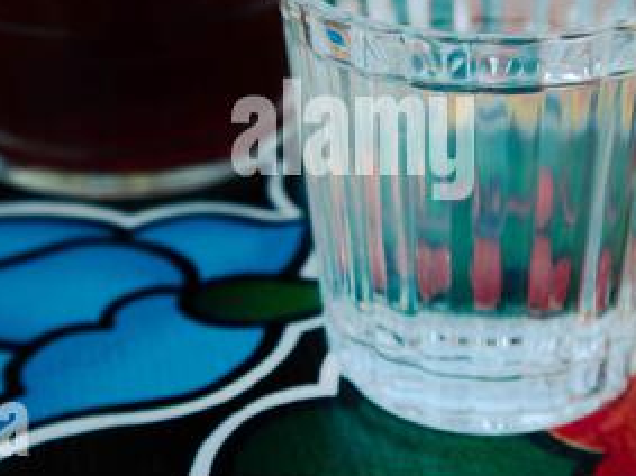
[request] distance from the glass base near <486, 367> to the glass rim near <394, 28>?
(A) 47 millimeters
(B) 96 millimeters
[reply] (A)
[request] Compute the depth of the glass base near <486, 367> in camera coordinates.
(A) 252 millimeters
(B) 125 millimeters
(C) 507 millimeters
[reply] (A)
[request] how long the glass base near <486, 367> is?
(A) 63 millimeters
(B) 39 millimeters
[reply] (B)
